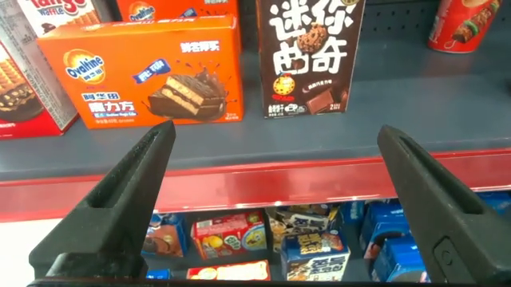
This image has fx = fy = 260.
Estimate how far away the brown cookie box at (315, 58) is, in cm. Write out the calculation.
True size ≈ 9.1 cm
Edge pixels: (259, 58), (354, 58)
Size in pixels = 354 − 259 = 95 px
Distance from the camera = focal length × true size ÷ size in pixels = 260 × 9.1 ÷ 95 = 24.9 cm
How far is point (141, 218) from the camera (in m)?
0.091
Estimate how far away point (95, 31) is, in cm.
23.5
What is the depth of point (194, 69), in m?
0.250
